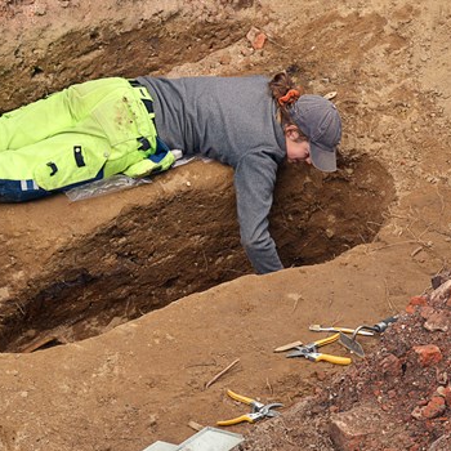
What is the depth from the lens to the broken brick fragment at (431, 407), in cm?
349.2
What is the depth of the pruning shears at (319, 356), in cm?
449.6
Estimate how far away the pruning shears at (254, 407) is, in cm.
418.0
